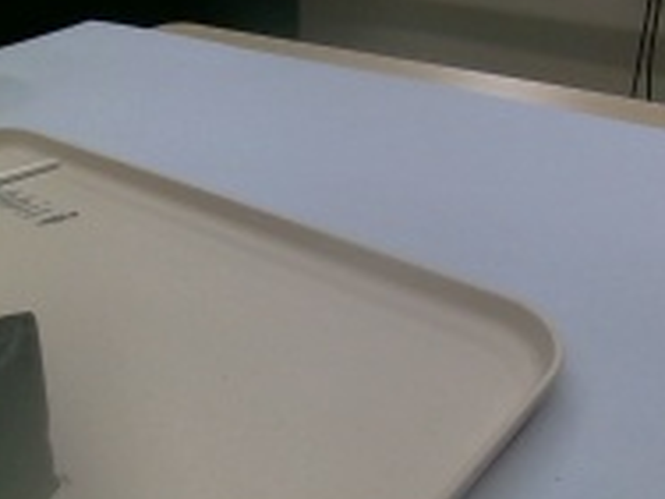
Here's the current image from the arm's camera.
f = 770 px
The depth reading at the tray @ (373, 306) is 0.297 m.
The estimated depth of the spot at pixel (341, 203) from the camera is 0.381 m.
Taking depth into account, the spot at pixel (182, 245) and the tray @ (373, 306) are 0.099 m apart.
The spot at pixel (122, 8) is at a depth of 1.165 m.
